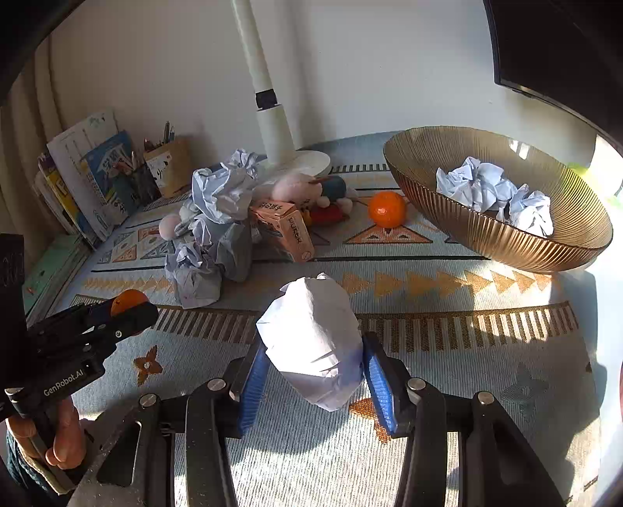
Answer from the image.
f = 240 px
Prompt: Tell which is farther away: the ribbed amber bowl at column 506, row 242 or pixel column 335, row 380.
a: pixel column 335, row 380
b: the ribbed amber bowl at column 506, row 242
Response: b: the ribbed amber bowl at column 506, row 242

Prompt: How far away from the viewer does pixel column 218, row 375 sit?
a: 30.5 cm
b: 15.6 cm
c: 59.6 cm
d: 116.5 cm
Response: b: 15.6 cm

Prompt: Checking: how far is the crumpled pale-blue paper ball at column 312, row 339 from my camera right now?
a: 9.1 cm
b: 17.2 cm
Response: a: 9.1 cm

Prompt: For this photo, is pixel column 304, row 415 or the small orange carton at column 284, row 230 closer to the camera?
a: pixel column 304, row 415
b: the small orange carton at column 284, row 230
Response: a: pixel column 304, row 415

Prompt: is pixel column 160, row 145 further away than 20 cm from cam
a: No
b: Yes
Response: b: Yes

Prompt: Hey, which is nearer the camera, pixel column 482, row 175 or pixel column 228, row 232?
a: pixel column 228, row 232
b: pixel column 482, row 175
Response: a: pixel column 228, row 232

Prompt: Tell me how far into the scene pixel column 351, row 77 sits, measured from the camera.
a: 59.4 cm
b: 30.1 cm
Response: b: 30.1 cm

